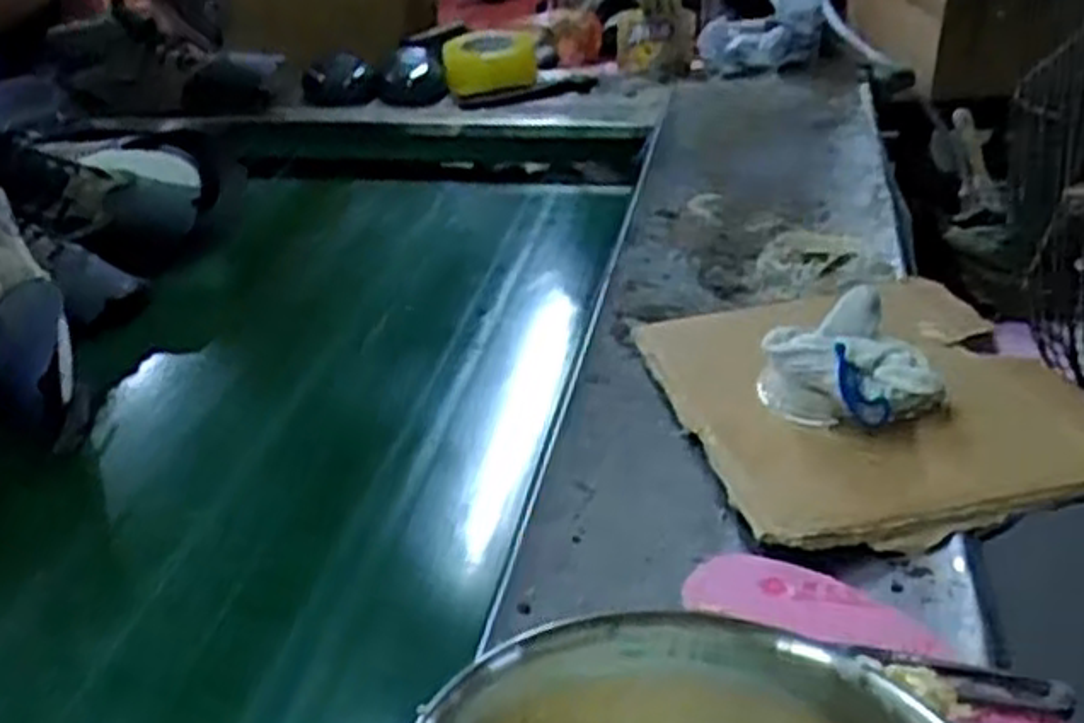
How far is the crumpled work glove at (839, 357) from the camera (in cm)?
64.4
